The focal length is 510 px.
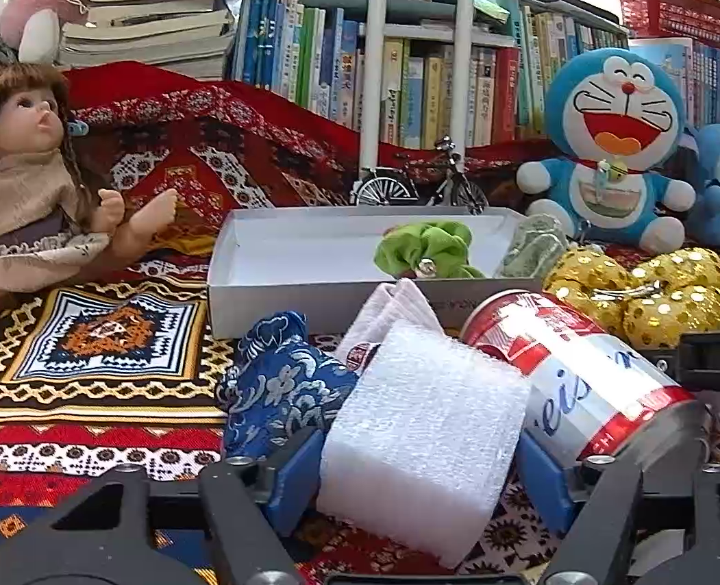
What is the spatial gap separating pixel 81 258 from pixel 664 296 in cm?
37.6

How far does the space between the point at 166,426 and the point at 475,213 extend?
408 mm

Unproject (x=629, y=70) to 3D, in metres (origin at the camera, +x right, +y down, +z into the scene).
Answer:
(0.289, -0.251, 0.472)

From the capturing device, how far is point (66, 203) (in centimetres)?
35.9

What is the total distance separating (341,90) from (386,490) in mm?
529

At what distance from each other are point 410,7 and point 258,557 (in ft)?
2.025

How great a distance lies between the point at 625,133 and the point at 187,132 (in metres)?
0.469

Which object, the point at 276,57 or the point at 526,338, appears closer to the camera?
the point at 526,338

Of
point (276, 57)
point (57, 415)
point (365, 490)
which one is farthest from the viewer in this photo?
point (276, 57)

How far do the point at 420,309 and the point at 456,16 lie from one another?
0.469m

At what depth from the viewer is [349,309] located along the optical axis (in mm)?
309

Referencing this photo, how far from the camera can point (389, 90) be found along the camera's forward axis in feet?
1.930

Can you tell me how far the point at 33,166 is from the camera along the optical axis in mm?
351

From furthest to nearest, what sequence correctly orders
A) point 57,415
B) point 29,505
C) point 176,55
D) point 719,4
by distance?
point 719,4 > point 176,55 > point 57,415 > point 29,505

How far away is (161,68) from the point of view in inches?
18.01

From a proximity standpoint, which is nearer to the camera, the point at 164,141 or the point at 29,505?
the point at 29,505

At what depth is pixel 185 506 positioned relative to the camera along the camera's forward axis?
9.1cm

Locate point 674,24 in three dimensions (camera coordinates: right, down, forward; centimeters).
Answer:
(48.6, -44.2, 62.3)

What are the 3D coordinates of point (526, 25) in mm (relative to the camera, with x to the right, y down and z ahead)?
(217, -371, 609)

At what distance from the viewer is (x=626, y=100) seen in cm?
47.5

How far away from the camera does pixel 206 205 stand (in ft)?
1.694

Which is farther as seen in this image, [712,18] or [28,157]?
[712,18]

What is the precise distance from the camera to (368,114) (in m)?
0.550
